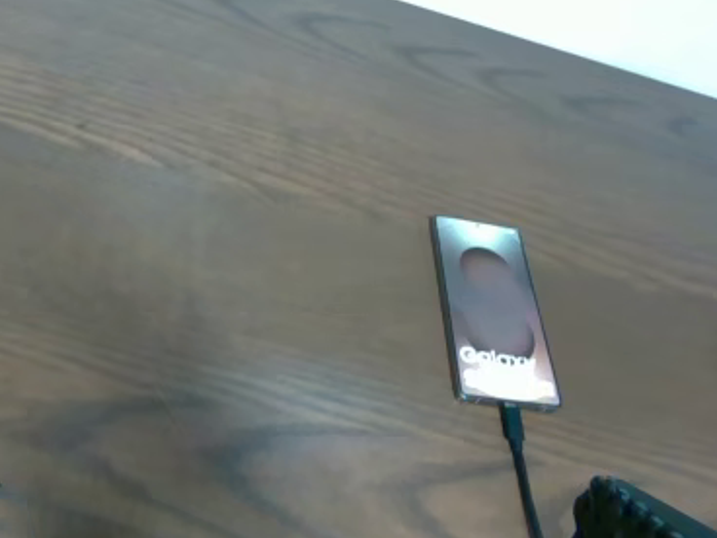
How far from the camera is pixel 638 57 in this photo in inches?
31.56

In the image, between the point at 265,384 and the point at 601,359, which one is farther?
the point at 601,359

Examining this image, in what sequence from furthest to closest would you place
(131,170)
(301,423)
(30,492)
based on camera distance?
(131,170) → (301,423) → (30,492)

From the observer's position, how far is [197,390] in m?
0.371

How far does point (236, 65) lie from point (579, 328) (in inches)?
14.44

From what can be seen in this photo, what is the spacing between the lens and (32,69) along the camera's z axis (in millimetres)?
479

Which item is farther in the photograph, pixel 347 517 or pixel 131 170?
pixel 131 170

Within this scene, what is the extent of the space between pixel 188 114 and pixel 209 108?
21 millimetres

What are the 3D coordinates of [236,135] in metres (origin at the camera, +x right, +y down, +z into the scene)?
(-0.101, -0.109, 0.513)

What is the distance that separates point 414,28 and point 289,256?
1.222ft

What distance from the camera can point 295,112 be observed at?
555 mm

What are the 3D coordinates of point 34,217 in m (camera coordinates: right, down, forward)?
(-0.217, -0.035, 0.400)

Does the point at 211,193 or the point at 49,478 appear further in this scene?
the point at 211,193

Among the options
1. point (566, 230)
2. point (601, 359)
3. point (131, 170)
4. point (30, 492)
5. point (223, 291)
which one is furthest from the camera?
point (566, 230)

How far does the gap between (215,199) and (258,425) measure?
178 mm

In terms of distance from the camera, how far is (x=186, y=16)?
0.586 metres

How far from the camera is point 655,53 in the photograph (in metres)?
0.798

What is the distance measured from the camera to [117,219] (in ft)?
1.388

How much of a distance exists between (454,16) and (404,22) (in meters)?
0.079

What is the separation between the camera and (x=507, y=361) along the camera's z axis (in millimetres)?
461

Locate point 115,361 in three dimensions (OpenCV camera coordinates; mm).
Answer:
(-145, 55, 363)

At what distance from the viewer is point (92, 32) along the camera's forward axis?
528 mm

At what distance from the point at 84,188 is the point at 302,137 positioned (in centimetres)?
19.0
